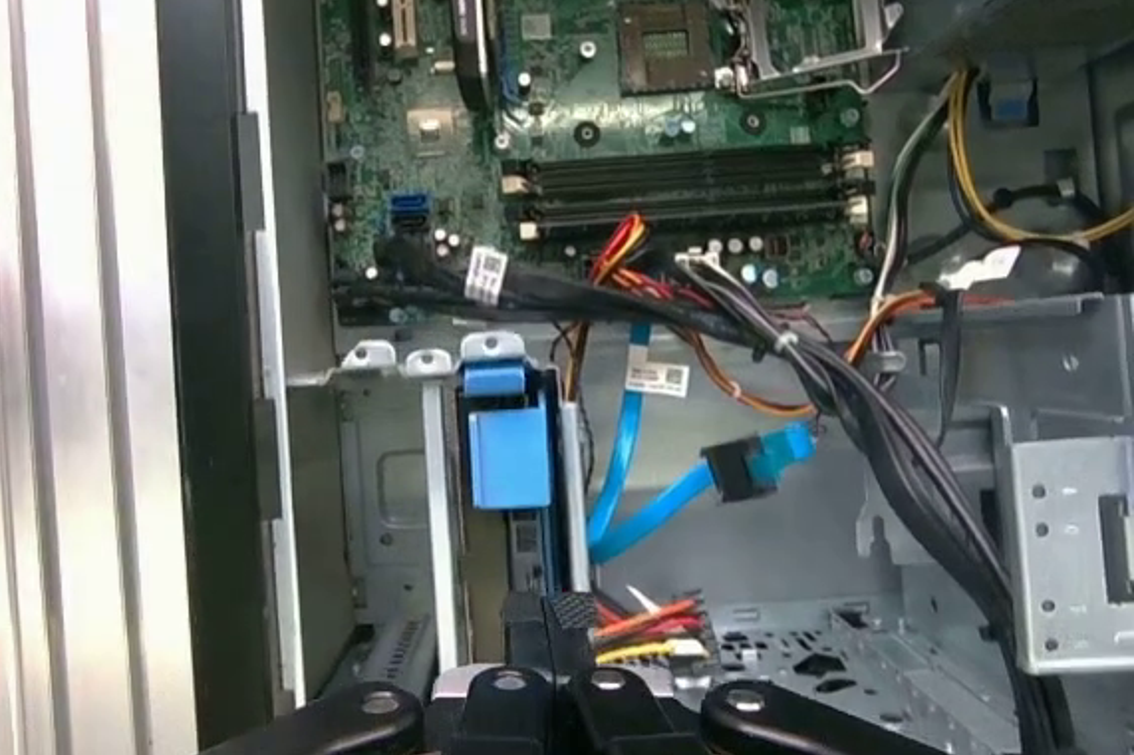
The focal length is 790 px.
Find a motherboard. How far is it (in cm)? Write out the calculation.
Pixel: (580, 34)
Opposite edges: (324, 70), (862, 70)
Span in pixels = 862 - 324 = 538 px
Physical span ≈ 23.8 cm
Depth = focal length * physical span / span in pixels = 790 * 23.8 / 538 = 34.9 cm
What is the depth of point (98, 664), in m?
0.379
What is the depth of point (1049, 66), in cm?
34.2
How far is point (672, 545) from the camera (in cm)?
36.8
